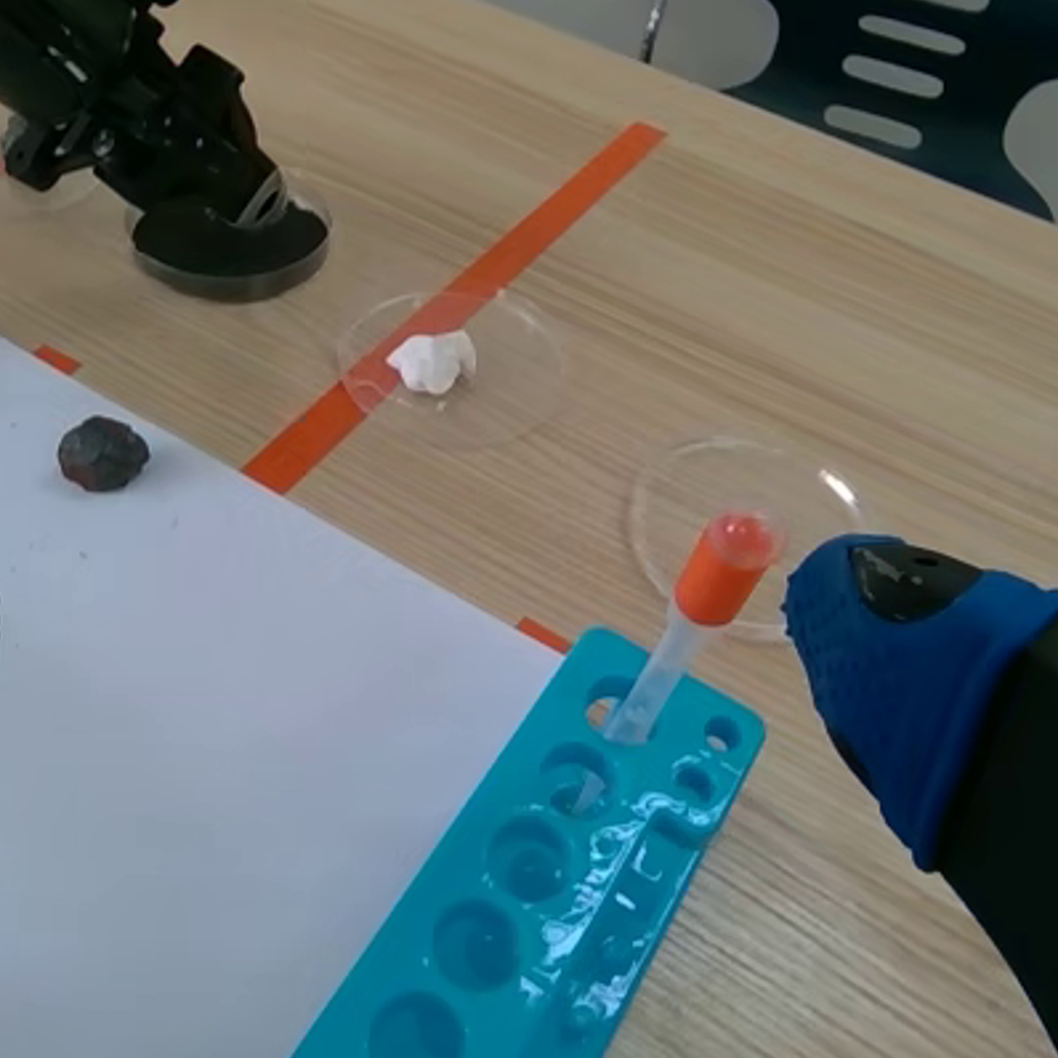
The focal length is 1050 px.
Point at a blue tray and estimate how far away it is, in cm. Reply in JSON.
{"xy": [503, 979], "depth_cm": 20.8}
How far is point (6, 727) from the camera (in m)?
0.304
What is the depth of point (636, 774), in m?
0.239
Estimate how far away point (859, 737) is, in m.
0.104
